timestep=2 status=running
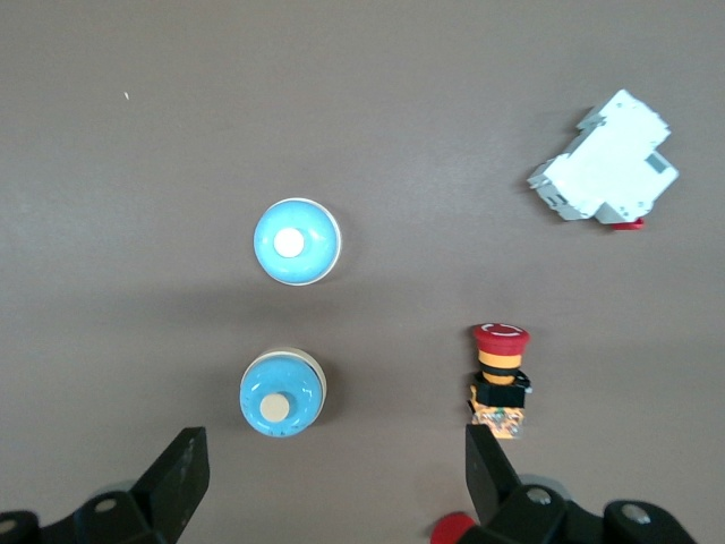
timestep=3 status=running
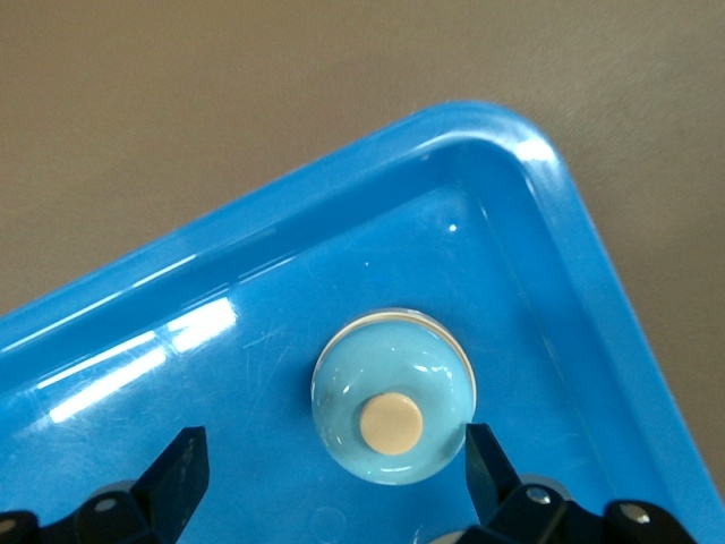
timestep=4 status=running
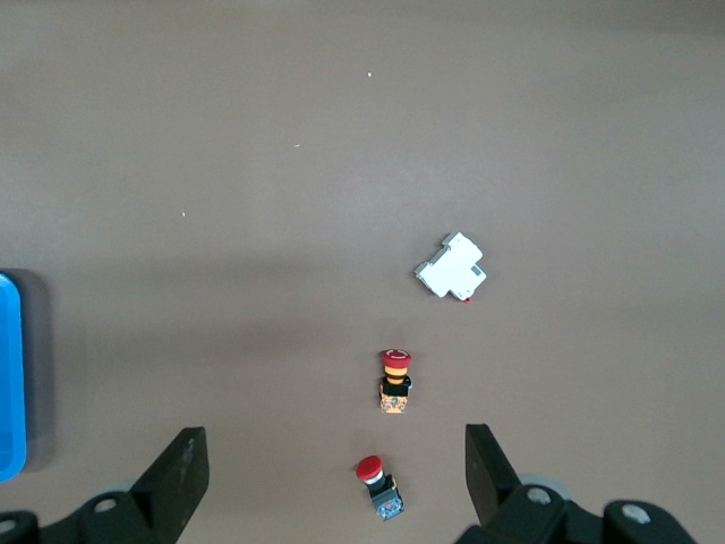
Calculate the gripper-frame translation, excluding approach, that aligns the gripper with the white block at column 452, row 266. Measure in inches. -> 4.9 inches right, 0.9 inches up
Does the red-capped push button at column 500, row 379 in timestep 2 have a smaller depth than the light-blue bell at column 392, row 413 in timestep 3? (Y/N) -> N
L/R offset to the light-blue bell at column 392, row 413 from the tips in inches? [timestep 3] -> 0.8 inches right
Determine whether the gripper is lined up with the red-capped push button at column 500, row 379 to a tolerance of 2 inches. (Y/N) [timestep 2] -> N
